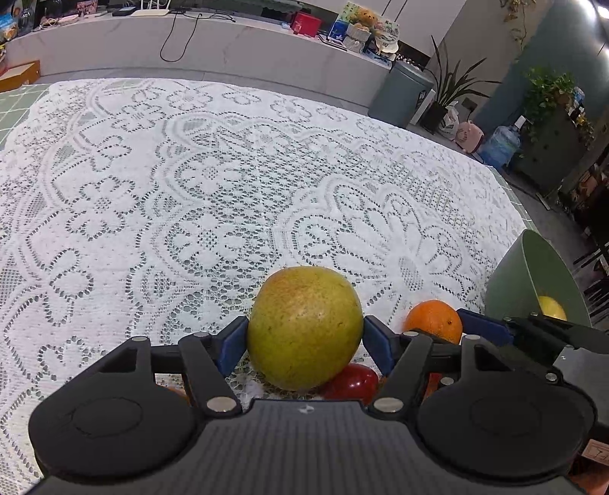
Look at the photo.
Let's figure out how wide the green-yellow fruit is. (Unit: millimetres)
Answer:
55
